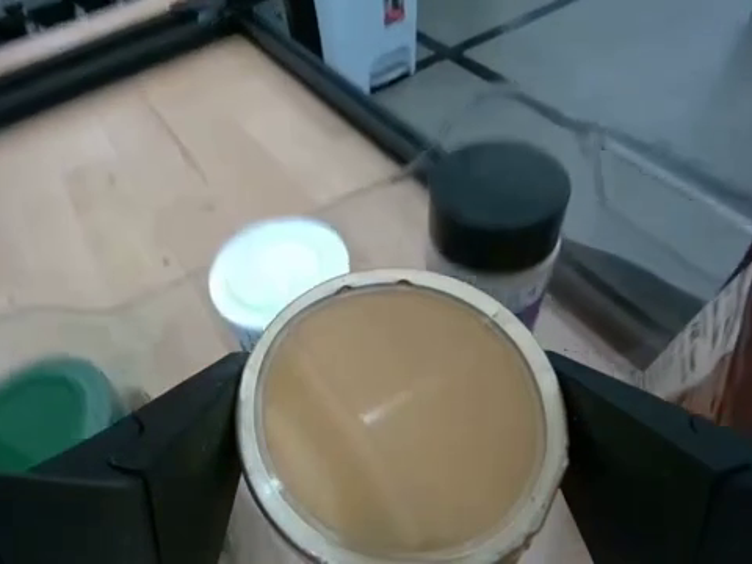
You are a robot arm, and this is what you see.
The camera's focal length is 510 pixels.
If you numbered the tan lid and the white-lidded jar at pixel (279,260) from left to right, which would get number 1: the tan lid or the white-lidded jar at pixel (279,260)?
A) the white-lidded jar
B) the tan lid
A)
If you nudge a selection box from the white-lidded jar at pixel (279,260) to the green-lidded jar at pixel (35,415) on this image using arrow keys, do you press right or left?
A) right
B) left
B)
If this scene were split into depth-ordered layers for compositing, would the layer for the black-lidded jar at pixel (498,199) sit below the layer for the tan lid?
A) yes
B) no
A)
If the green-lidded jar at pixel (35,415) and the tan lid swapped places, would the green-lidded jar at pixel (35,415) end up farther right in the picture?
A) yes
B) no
A)
